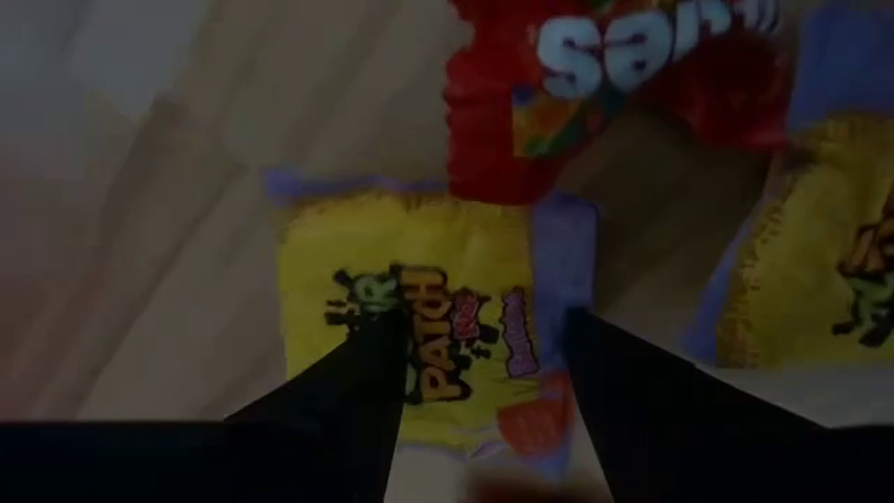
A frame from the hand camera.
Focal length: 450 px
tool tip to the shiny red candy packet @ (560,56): 2.6 inches
